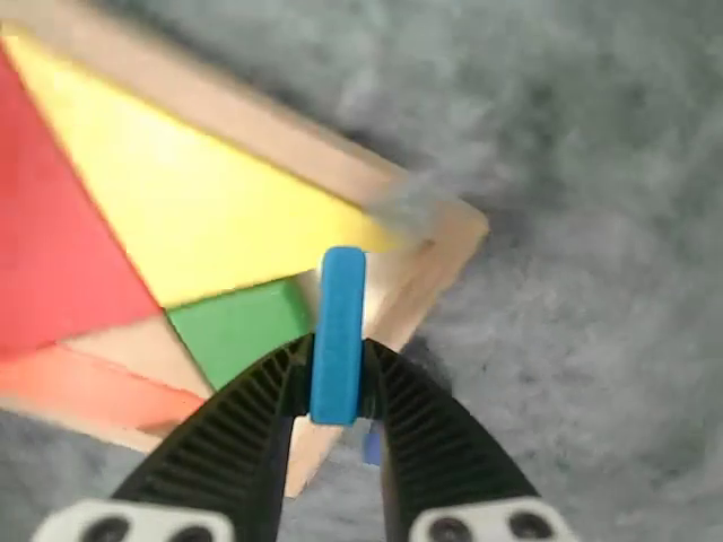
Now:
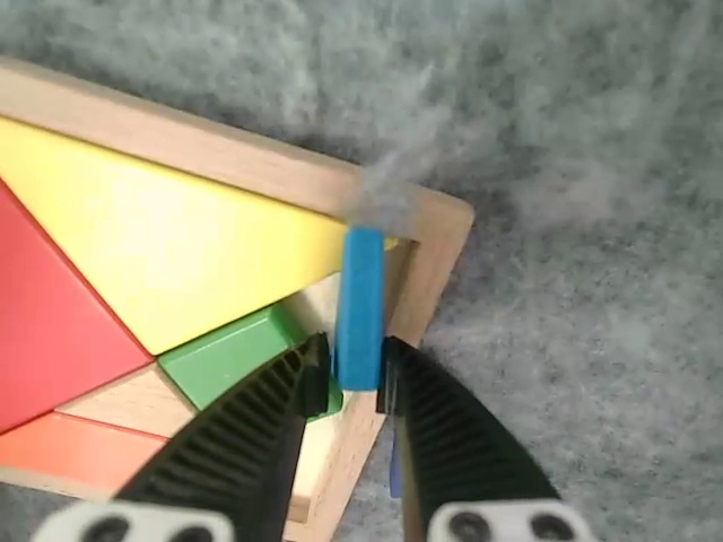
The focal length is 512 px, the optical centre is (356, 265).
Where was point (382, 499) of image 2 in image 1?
[354, 463]
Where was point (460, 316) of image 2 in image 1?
[456, 313]
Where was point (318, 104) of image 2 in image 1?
[373, 104]
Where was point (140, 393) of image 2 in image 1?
[144, 339]
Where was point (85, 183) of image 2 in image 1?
[135, 138]
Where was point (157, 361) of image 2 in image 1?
[165, 314]
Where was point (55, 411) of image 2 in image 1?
[57, 344]
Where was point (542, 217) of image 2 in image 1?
[551, 240]
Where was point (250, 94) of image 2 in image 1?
[311, 81]
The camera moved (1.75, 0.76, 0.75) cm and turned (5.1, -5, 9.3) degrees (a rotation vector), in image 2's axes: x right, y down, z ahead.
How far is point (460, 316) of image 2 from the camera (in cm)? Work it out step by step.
In image 1: (456, 313)
Lens distortion: small
Corrected for the turn = (456, 313) rotated by (-5.1, 5, -9.3) degrees = (515, 340)
Parallax in x = 515 - 460 = 55 px
Pixels from centre = 515 - 356 = 159 px
Depth = (focal length * move right - pixels from centre * move ahead) / parallax = (512 * 1.75 - 159 * 0.75) / 55 = (896 - 119.25) / 55 = 776.75 / 55 = 14.1 cm
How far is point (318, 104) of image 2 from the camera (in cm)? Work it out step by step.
In image 1: (373, 104)
Lens distortion: small
Corrected for the turn = (373, 104) rotated by (-5.1, 5, -9.3) degrees = (395, 148)
Parallax in x = 395 - 318 = 77 px
Pixels from centre = 395 - 356 = 39 px
Depth = (focal length * move right - pixels from centre * move ahead) / parallax = (512 * 1.75 - 39 * 0.75) / 77 = (896 - 29.25) / 77 = 866.75 / 77 = 11.3 cm
